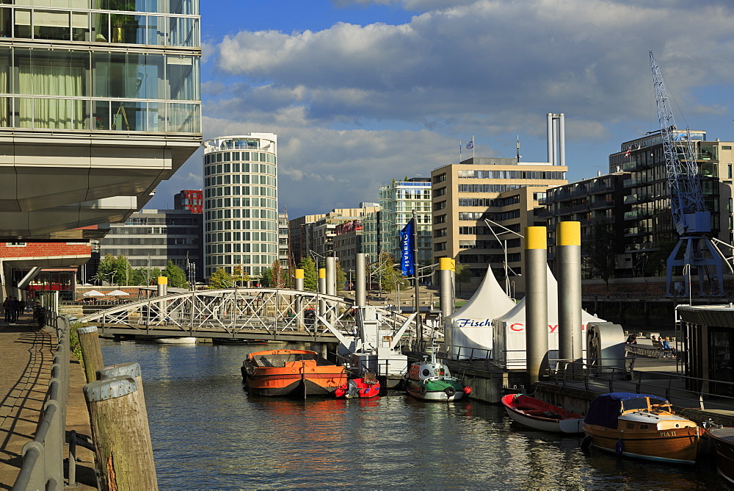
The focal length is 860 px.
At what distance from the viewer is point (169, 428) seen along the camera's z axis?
114 ft

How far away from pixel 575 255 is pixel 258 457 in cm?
1411

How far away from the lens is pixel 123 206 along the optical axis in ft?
133

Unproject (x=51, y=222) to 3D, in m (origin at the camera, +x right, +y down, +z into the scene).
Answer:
(-15.38, -1.13, 41.91)

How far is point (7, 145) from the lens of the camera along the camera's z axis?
2728cm

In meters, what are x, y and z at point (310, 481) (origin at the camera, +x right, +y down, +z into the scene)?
(-1.60, 6.72, 24.47)

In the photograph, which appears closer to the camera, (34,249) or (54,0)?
(54,0)

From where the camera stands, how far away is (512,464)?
26.1 meters

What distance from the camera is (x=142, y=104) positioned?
2809cm

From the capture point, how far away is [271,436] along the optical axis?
107 feet

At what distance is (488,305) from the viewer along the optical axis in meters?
50.6

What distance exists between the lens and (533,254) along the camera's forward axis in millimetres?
34844

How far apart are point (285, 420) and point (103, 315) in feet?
89.1

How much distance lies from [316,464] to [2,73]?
15854 mm

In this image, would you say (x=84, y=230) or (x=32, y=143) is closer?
(x=32, y=143)

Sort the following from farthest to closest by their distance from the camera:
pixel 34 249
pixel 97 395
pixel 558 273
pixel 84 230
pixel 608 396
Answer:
pixel 34 249 → pixel 84 230 → pixel 558 273 → pixel 608 396 → pixel 97 395

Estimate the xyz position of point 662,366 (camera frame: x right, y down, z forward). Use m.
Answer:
(13.21, 5.40, 38.41)

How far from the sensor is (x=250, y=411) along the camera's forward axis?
39.6 meters

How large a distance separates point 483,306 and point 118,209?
21.6 meters

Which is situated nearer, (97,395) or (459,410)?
(97,395)

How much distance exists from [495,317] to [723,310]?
24.7 meters

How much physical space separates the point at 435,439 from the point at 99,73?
17069mm

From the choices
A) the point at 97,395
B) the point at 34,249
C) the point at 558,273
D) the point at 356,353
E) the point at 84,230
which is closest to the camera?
the point at 97,395
